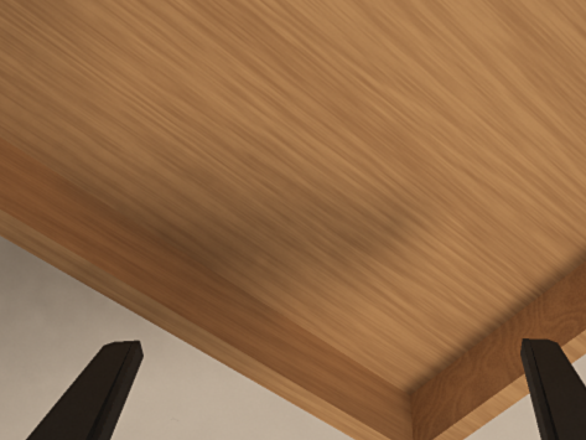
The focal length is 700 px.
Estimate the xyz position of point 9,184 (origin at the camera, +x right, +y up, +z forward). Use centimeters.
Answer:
(-7.1, 0.9, 18.6)

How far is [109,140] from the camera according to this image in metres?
0.193

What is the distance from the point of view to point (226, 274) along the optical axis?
21.5 cm

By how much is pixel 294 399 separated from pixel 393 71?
0.100 metres

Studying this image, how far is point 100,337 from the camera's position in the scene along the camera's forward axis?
238 millimetres

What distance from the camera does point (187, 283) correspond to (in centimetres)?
20.4

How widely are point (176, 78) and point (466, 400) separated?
0.416 feet

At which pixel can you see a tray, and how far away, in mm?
(376,117), 181 mm

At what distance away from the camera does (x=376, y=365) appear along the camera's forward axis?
0.231 meters

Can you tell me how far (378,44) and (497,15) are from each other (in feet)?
0.098

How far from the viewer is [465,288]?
21.0 cm

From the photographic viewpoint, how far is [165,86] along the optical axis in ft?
0.597

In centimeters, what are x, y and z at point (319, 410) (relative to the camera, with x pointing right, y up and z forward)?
(0.8, -5.7, 21.1)

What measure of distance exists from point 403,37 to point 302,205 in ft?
0.184

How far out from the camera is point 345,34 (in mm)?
169
